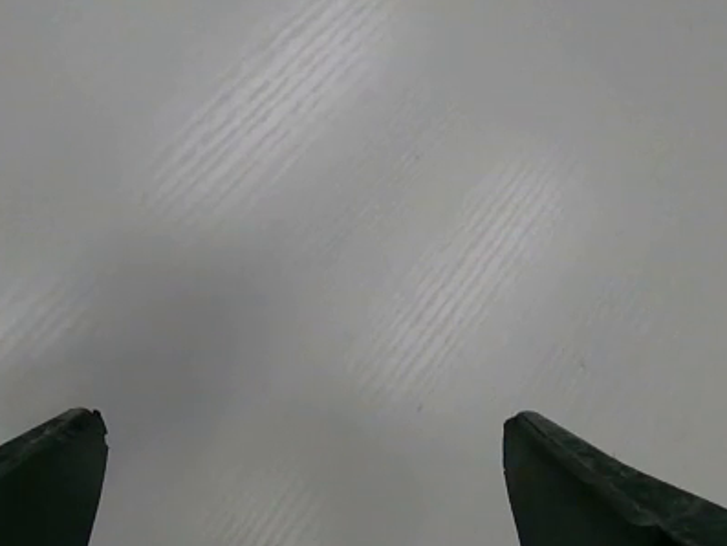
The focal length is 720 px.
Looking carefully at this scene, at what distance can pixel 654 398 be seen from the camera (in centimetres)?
33.1

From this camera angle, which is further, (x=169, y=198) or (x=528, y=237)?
(x=528, y=237)

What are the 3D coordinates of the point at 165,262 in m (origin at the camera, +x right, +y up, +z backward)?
(-0.072, 0.004, -0.258)

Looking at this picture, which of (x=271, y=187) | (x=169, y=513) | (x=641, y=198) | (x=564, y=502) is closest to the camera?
(x=564, y=502)

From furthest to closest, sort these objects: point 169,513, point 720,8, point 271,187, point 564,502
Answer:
point 720,8, point 271,187, point 169,513, point 564,502

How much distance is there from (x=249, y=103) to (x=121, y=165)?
0.055 meters

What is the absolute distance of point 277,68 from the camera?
28.5 centimetres

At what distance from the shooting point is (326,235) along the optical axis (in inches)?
11.14

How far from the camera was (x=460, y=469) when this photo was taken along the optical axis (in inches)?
11.41

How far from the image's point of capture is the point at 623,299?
0.331 metres

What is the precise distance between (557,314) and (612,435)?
0.199 ft

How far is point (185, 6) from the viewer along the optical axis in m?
0.275

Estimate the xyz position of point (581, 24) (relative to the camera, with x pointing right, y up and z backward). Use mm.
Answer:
(99, 112, -343)

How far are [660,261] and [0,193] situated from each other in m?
0.282

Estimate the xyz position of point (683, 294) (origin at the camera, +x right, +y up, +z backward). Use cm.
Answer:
(15.1, -1.0, -34.5)

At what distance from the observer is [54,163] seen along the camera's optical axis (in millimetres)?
249

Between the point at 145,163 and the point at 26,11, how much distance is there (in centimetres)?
6.5

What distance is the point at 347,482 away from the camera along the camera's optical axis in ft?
0.891

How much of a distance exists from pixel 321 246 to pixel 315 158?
3.5cm

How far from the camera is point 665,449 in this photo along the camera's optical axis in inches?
12.96

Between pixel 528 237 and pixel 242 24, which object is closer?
pixel 242 24

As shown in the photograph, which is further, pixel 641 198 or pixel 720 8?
pixel 720 8

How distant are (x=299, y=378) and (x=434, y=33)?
0.513 feet
